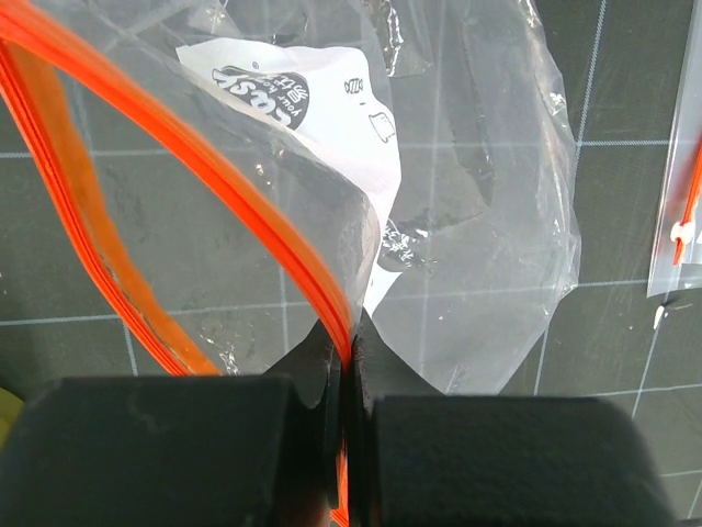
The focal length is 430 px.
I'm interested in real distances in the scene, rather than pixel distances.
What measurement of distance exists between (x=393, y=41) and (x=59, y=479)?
27.8 cm

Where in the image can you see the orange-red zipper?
[263, 221]

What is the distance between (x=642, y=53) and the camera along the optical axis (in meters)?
0.281

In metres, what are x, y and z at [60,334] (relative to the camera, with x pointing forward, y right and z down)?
(0.289, -0.199, 0.048)

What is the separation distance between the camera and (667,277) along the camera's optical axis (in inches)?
13.59

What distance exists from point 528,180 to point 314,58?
6.53 inches

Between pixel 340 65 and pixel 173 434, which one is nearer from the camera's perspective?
pixel 173 434

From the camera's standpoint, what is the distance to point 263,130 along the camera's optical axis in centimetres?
26.5

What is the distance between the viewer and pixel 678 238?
32.2cm

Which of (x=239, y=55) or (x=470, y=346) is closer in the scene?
(x=239, y=55)

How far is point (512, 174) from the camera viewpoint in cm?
29.8

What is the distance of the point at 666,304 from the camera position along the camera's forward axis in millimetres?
356

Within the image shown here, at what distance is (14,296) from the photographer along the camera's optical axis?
0.276 meters

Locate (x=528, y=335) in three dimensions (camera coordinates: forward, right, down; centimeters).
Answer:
(34.7, 14.2, 5.8)

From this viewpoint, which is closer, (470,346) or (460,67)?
(460,67)

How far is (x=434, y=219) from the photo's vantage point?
0.988 ft

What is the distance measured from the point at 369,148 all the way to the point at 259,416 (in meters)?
0.261

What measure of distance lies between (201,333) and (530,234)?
0.818ft
